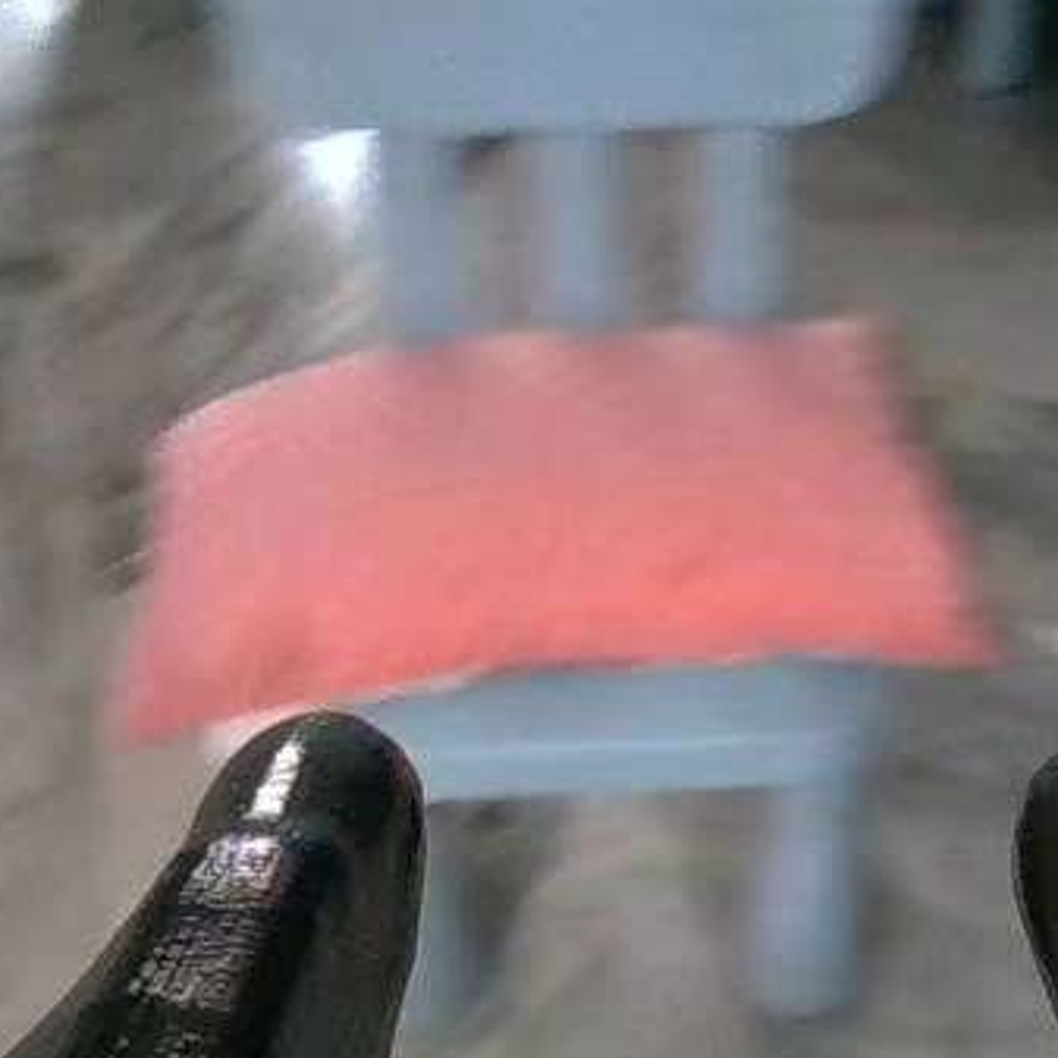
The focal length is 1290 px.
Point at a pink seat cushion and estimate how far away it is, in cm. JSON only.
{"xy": [397, 516], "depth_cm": 61.8}
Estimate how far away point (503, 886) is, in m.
0.886
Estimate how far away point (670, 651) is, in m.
0.588
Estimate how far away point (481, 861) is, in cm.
89.8
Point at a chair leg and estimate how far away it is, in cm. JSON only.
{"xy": [453, 955], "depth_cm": 79.8}
